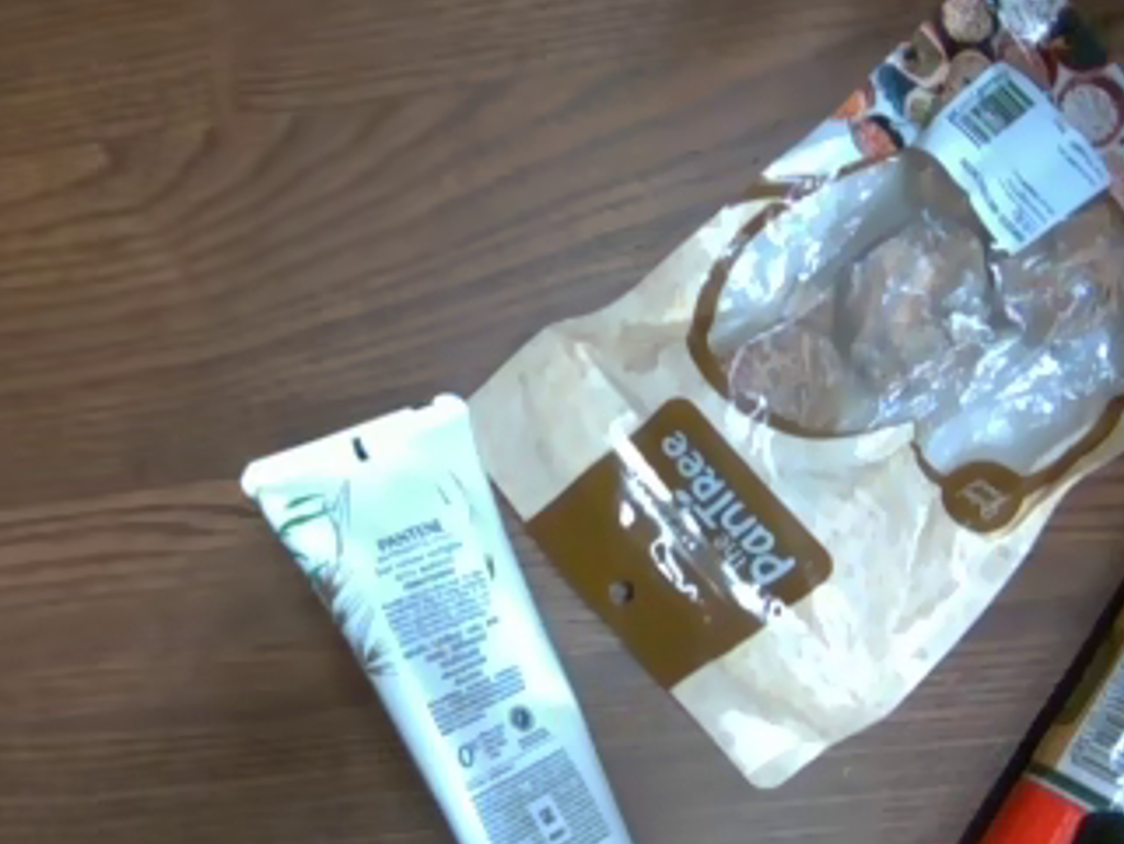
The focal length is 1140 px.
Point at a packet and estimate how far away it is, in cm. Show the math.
Position in the image: (789, 446)
Edges: (742, 197), (1033, 538)
Size in the image = √((1033 - 742)² + (538 - 197)²) = 448 px
Real size ≈ 13.4 cm
Depth = focal length · real size / size in the image = 1140 · 13.4 / 448 = 34.1 cm
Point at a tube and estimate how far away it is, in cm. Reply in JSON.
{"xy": [376, 499], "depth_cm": 34.6}
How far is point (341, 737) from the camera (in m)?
0.369
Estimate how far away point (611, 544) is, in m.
0.353
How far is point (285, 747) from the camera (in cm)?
37.0
